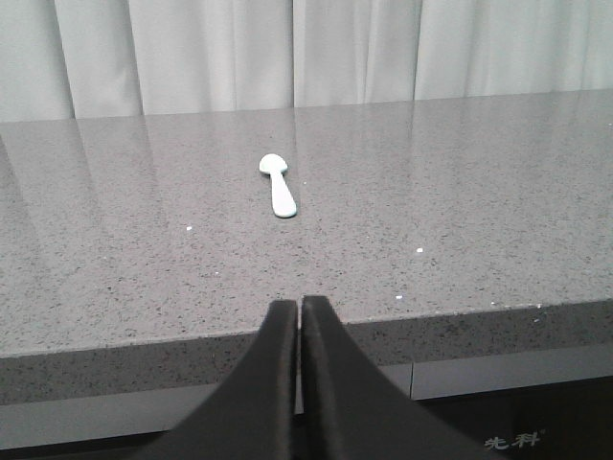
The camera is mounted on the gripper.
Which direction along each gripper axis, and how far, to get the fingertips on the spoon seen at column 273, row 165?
Left: 1.9 centimeters / down: 8.2 centimeters / forward: 42.9 centimeters
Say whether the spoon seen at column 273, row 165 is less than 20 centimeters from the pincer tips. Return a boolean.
False
